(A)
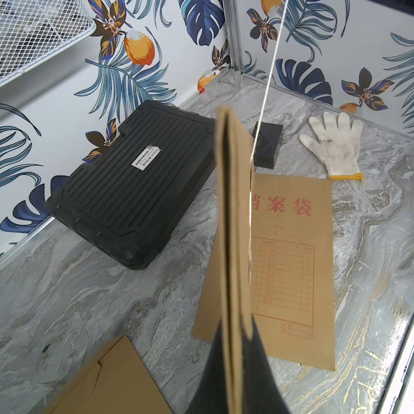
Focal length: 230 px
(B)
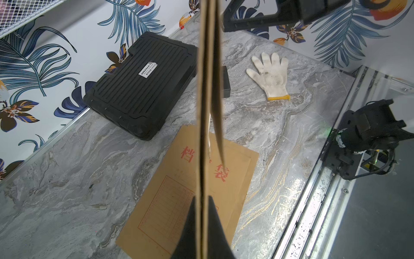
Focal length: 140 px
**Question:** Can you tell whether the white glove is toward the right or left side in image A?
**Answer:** right

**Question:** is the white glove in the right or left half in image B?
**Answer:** right

